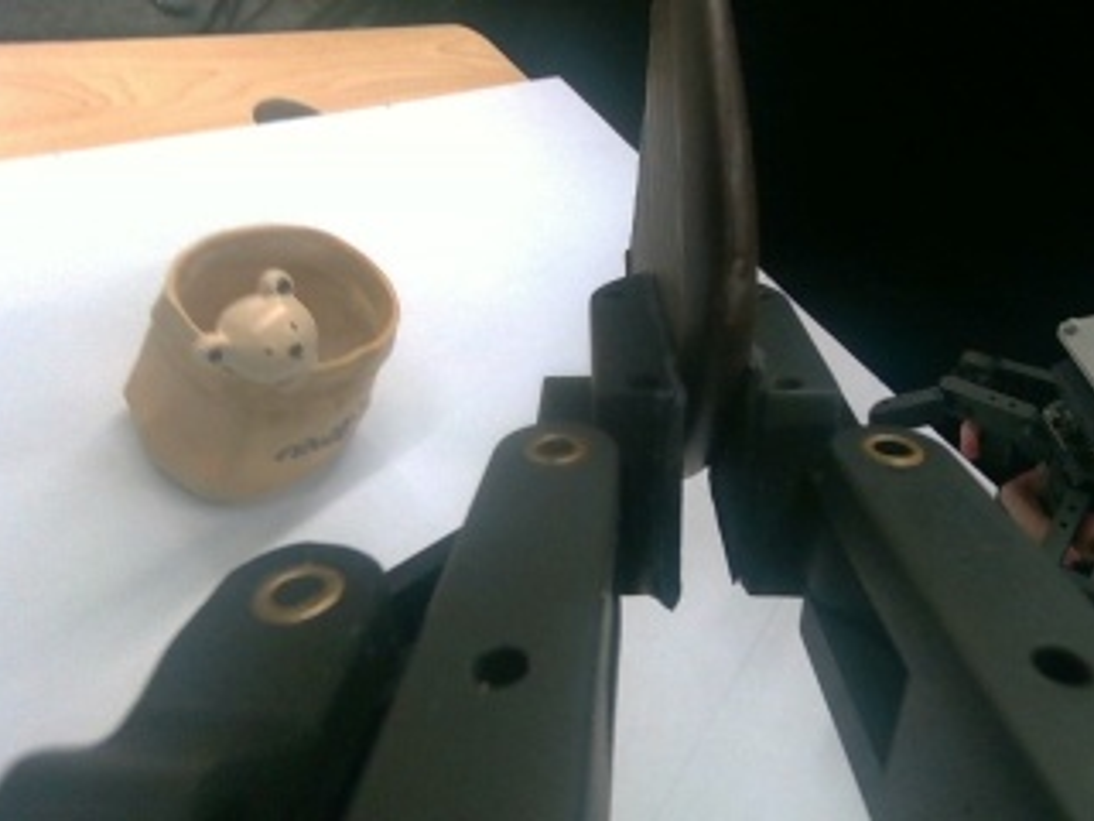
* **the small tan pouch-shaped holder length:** 10.5cm
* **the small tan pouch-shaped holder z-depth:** 25.2cm
